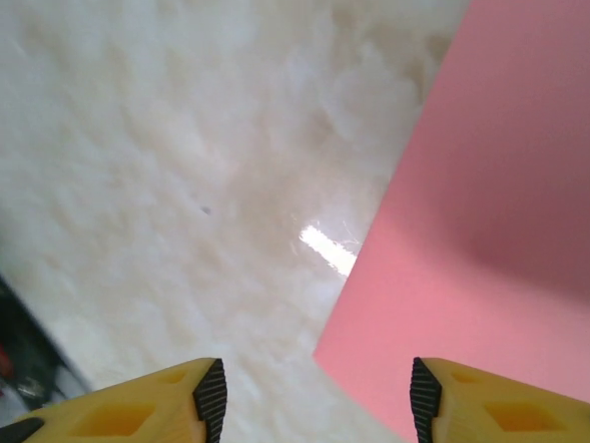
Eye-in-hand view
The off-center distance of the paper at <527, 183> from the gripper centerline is 2.5 inches right.
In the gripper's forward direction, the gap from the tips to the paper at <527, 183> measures 1.7 inches.
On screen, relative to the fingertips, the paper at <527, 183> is higher.
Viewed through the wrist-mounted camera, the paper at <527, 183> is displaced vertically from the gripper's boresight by 1.3 inches up.
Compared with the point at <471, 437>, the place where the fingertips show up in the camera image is higher.
